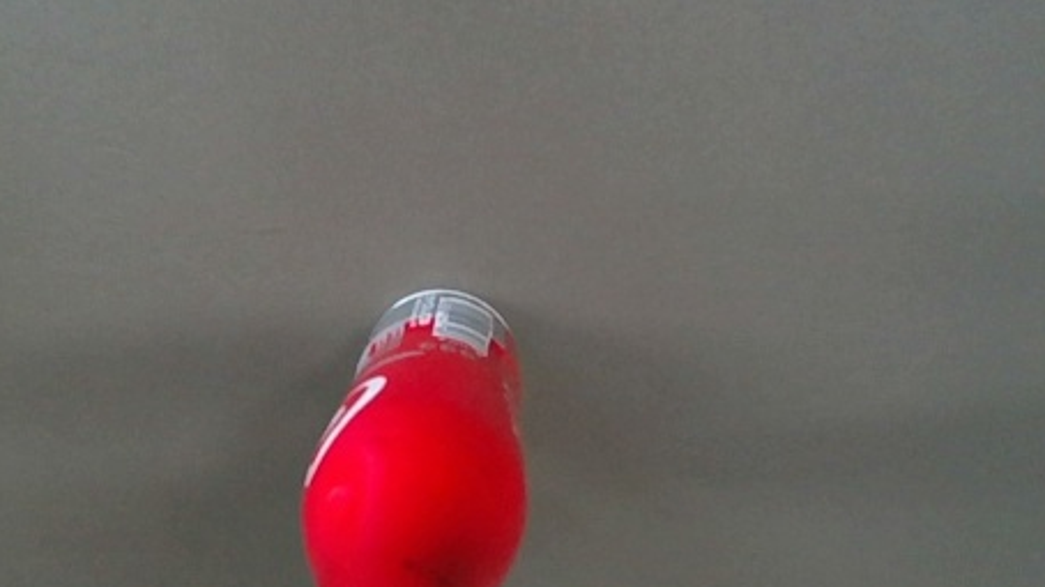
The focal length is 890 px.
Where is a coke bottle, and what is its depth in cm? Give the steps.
Location: (408, 537)
Edge pixels: (308, 546), (514, 562)
Apparent span = sqrt((514 - 308)^2 + (562 - 546)^2) = 207 px
True span: about 4.0 cm
Distance = focal length * true span / apparent span = 890 * 4.0 / 207 = 17.2 cm
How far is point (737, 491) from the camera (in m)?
0.312
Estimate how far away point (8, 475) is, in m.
0.310
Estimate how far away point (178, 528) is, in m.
0.315
